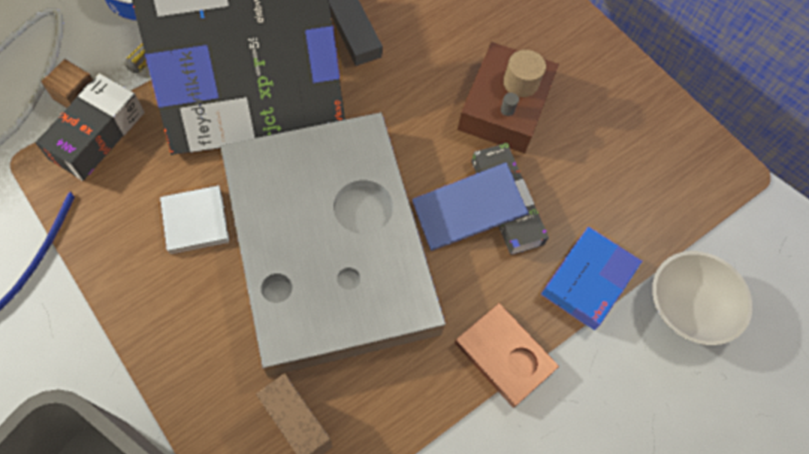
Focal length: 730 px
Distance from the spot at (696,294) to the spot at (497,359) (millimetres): 178 mm
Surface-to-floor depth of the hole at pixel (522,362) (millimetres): 6 mm
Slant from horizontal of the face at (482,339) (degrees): 0°
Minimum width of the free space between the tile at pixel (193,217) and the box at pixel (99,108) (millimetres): 72 mm
